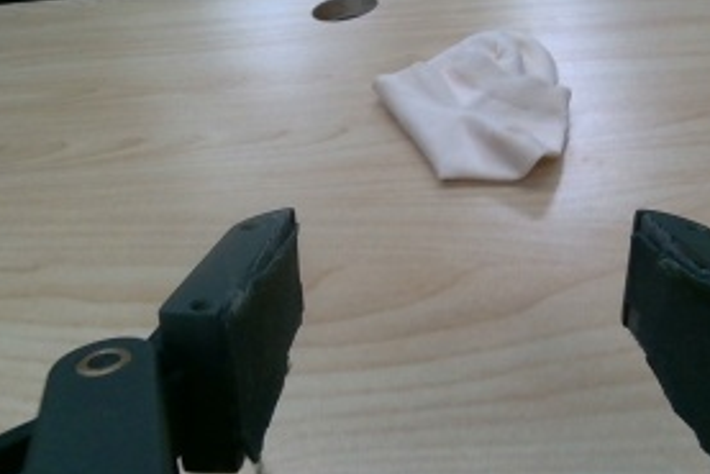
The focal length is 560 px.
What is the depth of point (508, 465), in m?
0.152
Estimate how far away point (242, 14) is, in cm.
42.3
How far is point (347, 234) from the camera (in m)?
0.229
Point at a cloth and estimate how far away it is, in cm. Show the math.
Position in the image: (478, 101)
Opposite edges: (416, 141), (558, 81)
Size in pixels = sqrt((558 - 416)^2 + (141 - 81)^2) = 154 px
Actual size ≈ 7.6 cm
Depth = focal length * actual size / size in pixels = 560 * 7.6 / 154 = 27.6 cm
